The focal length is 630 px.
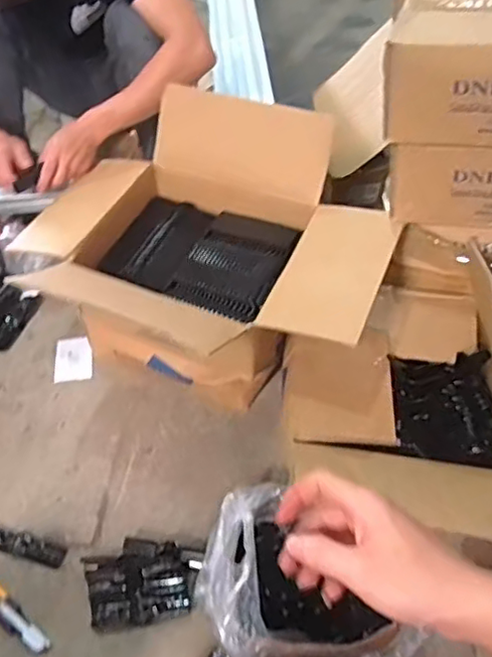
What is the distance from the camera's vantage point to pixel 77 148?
106.6 cm

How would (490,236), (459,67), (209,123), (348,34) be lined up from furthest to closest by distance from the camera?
(348,34) > (209,123) > (490,236) > (459,67)

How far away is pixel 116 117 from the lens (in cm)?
106.7

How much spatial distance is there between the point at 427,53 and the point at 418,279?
395 millimetres

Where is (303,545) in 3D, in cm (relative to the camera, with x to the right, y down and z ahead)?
(4.1, 15.7, 47.9)

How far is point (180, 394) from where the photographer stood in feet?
3.544

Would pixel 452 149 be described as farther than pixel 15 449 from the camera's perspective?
No

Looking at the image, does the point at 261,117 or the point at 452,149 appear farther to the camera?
the point at 261,117

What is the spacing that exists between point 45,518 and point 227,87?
972 millimetres

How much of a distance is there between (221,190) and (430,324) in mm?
401

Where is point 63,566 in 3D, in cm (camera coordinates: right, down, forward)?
(-25.3, 32.8, 87.8)

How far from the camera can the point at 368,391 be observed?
0.907 m

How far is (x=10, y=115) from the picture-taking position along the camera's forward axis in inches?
47.17

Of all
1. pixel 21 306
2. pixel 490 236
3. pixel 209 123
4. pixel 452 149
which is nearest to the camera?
pixel 452 149

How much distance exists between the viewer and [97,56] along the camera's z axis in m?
1.250

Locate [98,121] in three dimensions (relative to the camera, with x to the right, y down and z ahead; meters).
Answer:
(-0.259, -0.363, 1.060)

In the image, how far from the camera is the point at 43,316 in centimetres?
119.1

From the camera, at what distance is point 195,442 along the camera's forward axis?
1021mm

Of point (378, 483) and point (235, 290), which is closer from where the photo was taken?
point (378, 483)

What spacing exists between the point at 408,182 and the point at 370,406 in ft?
1.021

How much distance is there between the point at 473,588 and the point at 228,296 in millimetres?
638

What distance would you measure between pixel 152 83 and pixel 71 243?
32.1 cm

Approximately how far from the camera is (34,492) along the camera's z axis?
0.957 metres
